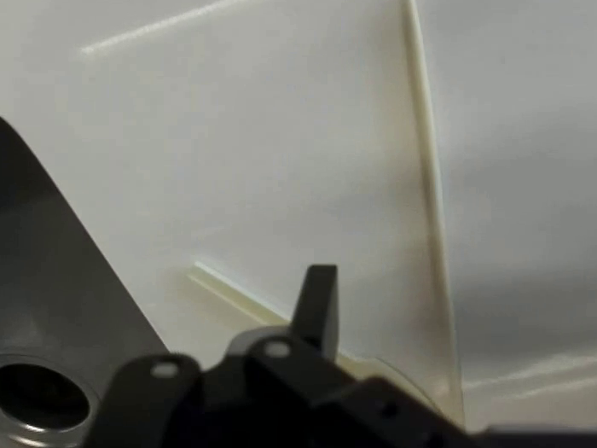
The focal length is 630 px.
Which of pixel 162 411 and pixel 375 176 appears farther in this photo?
pixel 375 176

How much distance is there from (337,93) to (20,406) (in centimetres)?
52.9

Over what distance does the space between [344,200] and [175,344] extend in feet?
0.362

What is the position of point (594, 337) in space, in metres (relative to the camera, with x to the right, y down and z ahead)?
(0.129, 0.050, 0.259)

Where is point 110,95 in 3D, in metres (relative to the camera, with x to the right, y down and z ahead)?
(-0.065, -0.045, 0.231)

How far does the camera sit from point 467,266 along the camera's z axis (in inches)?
9.78

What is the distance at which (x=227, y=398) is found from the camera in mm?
113

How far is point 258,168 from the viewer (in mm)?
238

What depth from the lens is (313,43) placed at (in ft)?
0.688

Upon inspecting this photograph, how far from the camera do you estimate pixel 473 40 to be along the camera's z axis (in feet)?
0.658

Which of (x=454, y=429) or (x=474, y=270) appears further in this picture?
(x=474, y=270)

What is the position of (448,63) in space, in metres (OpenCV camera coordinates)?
(0.050, -0.054, 0.206)

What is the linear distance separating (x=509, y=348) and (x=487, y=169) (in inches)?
3.61

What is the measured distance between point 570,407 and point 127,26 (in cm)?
24.9

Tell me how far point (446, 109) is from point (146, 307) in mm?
155

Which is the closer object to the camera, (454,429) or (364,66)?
(454,429)

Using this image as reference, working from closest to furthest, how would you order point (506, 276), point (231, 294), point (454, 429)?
1. point (454, 429)
2. point (506, 276)
3. point (231, 294)

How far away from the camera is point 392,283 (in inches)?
10.18

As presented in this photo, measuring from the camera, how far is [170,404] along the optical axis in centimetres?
10.1

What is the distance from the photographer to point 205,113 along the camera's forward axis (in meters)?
0.230

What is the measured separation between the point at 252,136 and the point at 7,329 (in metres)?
0.407

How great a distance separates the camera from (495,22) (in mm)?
196

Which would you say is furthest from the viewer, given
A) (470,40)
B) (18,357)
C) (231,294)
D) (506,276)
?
(18,357)
